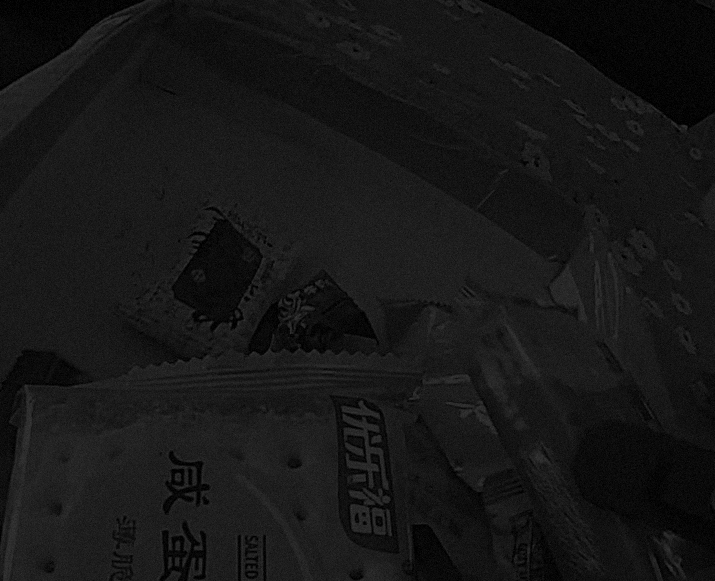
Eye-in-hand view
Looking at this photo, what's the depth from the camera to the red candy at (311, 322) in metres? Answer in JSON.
{"answer_m": 0.200}
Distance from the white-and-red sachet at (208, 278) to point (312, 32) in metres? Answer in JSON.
{"answer_m": 0.255}
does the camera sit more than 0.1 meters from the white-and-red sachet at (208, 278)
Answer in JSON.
{"answer": true}
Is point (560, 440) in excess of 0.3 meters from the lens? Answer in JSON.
{"answer": false}
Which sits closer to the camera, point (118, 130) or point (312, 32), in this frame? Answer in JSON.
{"answer": "point (118, 130)"}
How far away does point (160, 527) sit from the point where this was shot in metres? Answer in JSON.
{"answer_m": 0.094}
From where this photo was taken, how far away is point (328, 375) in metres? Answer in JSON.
{"answer_m": 0.122}
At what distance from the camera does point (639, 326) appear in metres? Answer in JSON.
{"answer_m": 0.257}
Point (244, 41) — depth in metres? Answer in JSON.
{"answer_m": 0.268}
